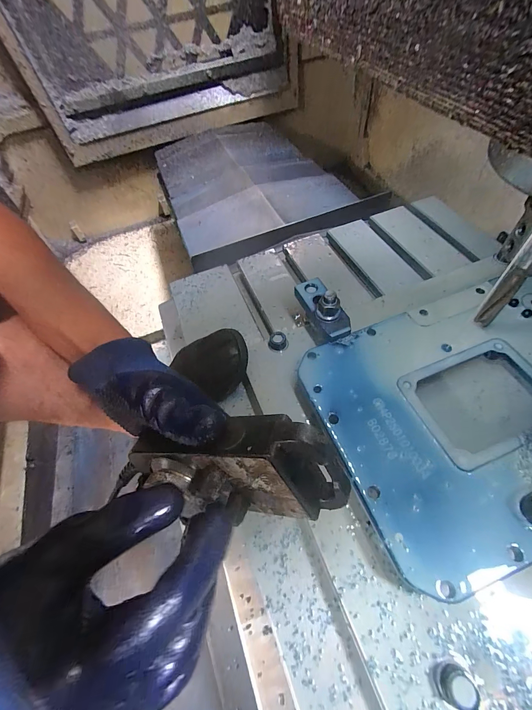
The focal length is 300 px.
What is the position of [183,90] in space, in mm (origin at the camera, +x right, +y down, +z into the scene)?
(-317, -1010, 1157)

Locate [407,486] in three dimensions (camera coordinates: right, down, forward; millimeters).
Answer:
(136, 127, 290)

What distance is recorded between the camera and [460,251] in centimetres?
55.4

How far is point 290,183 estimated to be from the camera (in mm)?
930

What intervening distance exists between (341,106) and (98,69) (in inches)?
36.98

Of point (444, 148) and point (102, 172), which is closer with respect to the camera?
point (444, 148)

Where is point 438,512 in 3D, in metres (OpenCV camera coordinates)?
(0.158, 0.145, 0.278)

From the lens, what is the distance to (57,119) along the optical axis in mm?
1089

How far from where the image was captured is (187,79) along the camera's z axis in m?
1.139

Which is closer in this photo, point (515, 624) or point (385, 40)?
point (385, 40)

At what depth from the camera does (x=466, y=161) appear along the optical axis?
3.361ft

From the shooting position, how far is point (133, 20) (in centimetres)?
99.5

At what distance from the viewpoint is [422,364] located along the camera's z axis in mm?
358

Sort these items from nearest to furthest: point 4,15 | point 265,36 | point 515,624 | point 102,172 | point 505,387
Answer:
point 515,624 < point 505,387 < point 4,15 < point 265,36 < point 102,172

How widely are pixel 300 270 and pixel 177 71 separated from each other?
1.113 meters

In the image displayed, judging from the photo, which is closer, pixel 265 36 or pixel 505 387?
pixel 505 387

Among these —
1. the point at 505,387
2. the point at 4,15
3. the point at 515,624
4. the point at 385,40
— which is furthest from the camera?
the point at 4,15

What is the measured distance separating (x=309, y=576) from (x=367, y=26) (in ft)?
1.350

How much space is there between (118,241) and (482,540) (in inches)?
63.69

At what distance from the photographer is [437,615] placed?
0.265 meters

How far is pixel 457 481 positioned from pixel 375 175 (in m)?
1.482

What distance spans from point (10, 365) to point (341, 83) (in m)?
1.550

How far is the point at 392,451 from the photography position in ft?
1.013
